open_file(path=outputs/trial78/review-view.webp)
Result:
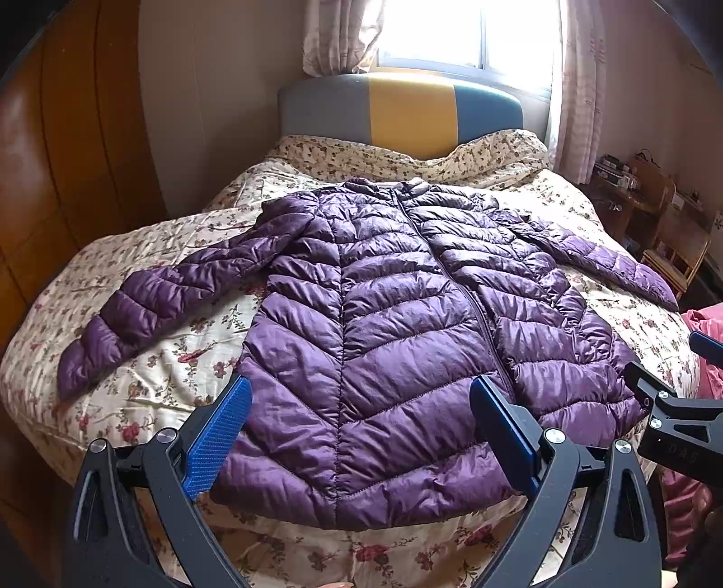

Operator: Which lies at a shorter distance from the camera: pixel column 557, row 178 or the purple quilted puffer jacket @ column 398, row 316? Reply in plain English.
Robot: The purple quilted puffer jacket @ column 398, row 316 is in front.
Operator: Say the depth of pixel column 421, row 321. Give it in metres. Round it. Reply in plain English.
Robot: Somewhere near 0.27 meters.
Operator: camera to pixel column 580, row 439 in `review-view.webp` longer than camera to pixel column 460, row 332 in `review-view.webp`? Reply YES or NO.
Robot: NO.
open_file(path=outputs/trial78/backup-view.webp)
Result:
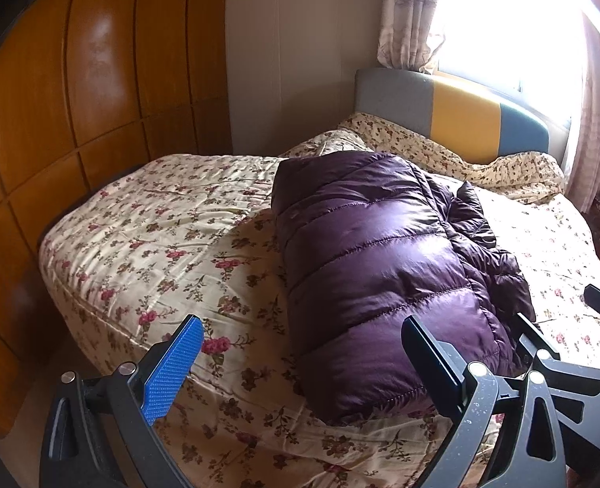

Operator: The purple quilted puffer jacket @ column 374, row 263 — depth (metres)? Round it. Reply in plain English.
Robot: Close to 0.17 meters.
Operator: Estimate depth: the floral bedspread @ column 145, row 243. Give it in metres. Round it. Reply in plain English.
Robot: It's roughly 0.36 meters from the lens.
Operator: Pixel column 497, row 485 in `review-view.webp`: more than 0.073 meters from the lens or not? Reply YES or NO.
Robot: YES.
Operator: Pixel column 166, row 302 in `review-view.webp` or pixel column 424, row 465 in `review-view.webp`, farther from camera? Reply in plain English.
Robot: Pixel column 166, row 302 in `review-view.webp` is the more distant one.
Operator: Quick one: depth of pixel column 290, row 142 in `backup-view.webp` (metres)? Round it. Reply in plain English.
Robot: About 1.64 meters.
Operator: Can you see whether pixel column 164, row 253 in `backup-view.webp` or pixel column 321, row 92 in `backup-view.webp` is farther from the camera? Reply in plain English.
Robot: Pixel column 321, row 92 in `backup-view.webp` is more distant.
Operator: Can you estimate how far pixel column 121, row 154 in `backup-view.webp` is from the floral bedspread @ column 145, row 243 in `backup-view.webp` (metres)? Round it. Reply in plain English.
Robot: It's about 0.93 meters.
